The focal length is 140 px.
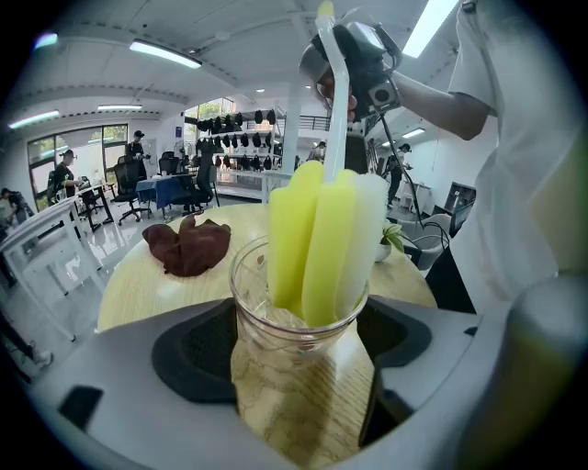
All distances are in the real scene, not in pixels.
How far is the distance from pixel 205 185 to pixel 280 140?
71.43 inches

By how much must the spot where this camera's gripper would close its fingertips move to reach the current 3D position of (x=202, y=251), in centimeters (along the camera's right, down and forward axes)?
(-14.7, -2.4, 7.5)

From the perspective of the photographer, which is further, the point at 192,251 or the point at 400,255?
the point at 400,255

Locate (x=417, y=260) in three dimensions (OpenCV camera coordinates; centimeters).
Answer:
(54.4, 12.8, 49.0)

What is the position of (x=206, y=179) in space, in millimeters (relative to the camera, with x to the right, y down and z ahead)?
(-1230, -725, 1660)

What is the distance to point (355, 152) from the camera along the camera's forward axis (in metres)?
3.871

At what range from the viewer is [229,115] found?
2.152m

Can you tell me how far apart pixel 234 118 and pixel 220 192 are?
1673mm

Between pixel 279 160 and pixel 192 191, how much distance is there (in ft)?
6.129

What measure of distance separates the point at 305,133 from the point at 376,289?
4.444 metres

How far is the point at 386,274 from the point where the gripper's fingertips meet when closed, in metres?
0.185

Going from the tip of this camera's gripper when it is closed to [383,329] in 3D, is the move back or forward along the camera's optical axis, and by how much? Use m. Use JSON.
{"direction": "back", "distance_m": 0.058}

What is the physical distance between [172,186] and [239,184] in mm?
1973

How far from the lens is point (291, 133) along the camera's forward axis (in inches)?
97.97

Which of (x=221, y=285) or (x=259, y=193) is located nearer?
(x=221, y=285)

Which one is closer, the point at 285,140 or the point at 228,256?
the point at 228,256

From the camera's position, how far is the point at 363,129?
11.933 feet

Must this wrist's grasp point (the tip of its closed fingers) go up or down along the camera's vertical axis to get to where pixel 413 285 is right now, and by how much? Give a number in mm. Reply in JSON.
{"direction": "down", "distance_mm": 40}

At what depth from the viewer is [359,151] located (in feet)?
12.581

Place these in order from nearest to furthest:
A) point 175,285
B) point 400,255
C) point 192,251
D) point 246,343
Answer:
1. point 246,343
2. point 175,285
3. point 192,251
4. point 400,255

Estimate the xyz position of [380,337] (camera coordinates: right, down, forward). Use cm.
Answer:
(4.3, 5.3, 5.2)

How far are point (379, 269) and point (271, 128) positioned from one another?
9.191 ft

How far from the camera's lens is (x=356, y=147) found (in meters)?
3.792

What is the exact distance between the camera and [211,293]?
5.78 inches

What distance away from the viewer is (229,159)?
2.644 m

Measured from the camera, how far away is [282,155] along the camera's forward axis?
2.706 meters

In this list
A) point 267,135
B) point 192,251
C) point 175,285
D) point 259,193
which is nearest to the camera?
point 175,285
